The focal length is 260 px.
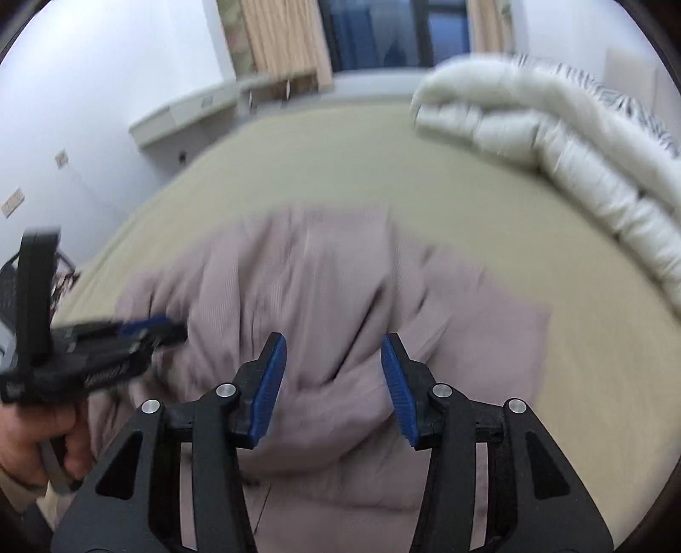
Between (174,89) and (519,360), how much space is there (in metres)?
2.84

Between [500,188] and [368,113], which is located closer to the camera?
[500,188]

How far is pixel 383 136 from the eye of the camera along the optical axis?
0.60 metres

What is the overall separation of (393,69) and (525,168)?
2.64 meters

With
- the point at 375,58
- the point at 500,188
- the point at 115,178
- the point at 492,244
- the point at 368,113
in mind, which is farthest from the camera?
the point at 375,58

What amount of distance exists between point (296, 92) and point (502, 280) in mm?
2933

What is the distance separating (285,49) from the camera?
202.1cm

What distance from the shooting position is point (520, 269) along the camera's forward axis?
0.21 m

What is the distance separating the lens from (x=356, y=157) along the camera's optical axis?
0.49m

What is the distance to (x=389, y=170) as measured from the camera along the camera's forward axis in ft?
1.39

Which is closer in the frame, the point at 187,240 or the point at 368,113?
the point at 187,240

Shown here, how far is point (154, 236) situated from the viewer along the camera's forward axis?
0.41 m

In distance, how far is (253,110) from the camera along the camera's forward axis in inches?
85.31

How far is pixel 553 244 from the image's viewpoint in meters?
0.22

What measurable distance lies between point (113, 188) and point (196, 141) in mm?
1076

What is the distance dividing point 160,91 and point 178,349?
8.497ft

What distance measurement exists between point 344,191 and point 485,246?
0.22 meters

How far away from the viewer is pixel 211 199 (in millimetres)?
465

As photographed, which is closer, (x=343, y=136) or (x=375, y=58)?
(x=343, y=136)

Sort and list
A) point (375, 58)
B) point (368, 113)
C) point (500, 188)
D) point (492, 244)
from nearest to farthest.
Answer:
point (492, 244) → point (500, 188) → point (368, 113) → point (375, 58)

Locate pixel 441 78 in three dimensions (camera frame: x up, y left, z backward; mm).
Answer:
(512, -291, -509)

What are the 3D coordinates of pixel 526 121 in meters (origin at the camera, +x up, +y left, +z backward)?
(0.301, -0.386, -0.346)

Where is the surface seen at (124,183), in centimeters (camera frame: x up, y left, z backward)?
(71.7, 163.1, -152.8)
